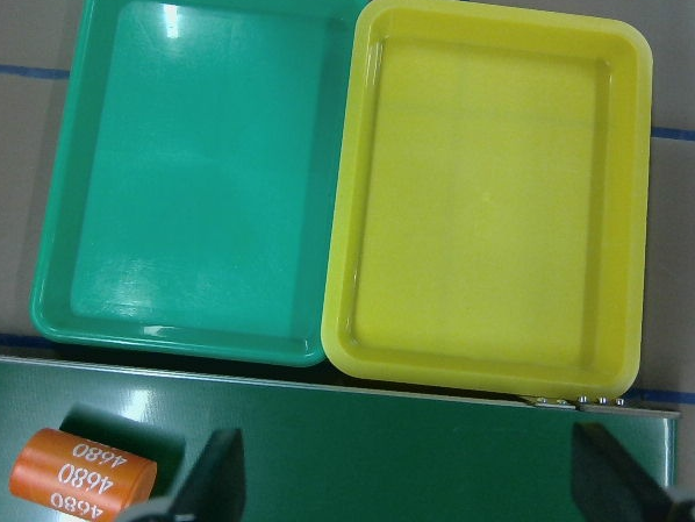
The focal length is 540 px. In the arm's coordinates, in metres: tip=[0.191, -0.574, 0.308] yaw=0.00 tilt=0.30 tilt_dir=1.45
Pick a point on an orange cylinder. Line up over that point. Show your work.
Orange cylinder: at (88, 480)
Where the gripper would land: (368, 378)
Error right in the picture ~ -0.190 m
Error up in the picture ~ -0.059 m
Picture right, in the arm's axes = (cos(yaw), sin(yaw)) = (cos(0.00), sin(0.00)) = (1.000, 0.000)
Picture up, in the arm's axes = (-sin(yaw), cos(yaw)) = (0.000, 1.000)
Move = error right * picture right + error up * picture up = -0.190 * (1.000, 0.000) + (-0.059) * (0.000, 1.000) = (-0.190, -0.059) m
Target = tip + move = (0.191, -0.574) + (-0.190, -0.059) = (0.001, -0.633) m
Length of the move = sqrt((-0.190)**2 + (-0.059)**2) = 0.199 m
Lined up already (within 0.02 m)? 0.199 >= 0.02, so no
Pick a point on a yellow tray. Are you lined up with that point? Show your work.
Yellow tray: at (489, 237)
Where the gripper would land: (368, 378)
Error right in the picture ~ 0.109 m
Error up in the picture ~ 0.117 m
Picture right, in the arm's axes = (cos(yaw), sin(yaw)) = (cos(0.00), sin(0.00)) = (1.000, 0.000)
Picture up, in the arm's axes = (-sin(yaw), cos(yaw)) = (0.000, 1.000)
Move = error right * picture right + error up * picture up = 0.109 * (1.000, 0.000) + 0.117 * (0.000, 1.000) = (0.109, 0.117) m
Target = tip + move = (0.191, -0.574) + (0.109, 0.117) = (0.300, -0.457) m
Length of the move = sqrt(0.109**2 + 0.117**2) = 0.160 m
Lined up (within 0.02 m)? 0.160 >= 0.02, so no
